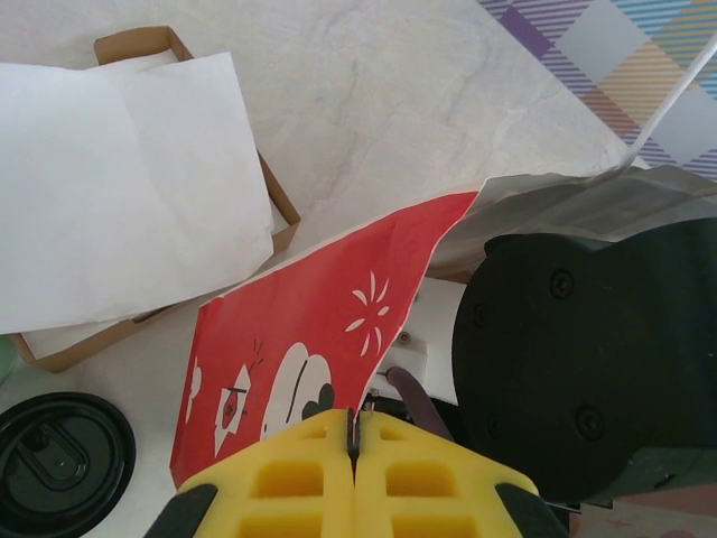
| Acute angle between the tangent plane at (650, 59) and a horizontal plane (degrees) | 88 |
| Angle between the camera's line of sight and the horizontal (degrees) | 63 |
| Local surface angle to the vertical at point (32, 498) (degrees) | 84 |
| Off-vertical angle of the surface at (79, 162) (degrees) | 80 |
